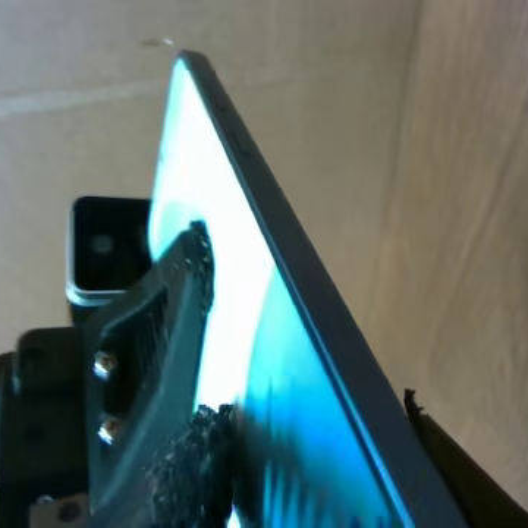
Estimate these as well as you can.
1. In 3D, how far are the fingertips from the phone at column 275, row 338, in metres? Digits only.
0.027
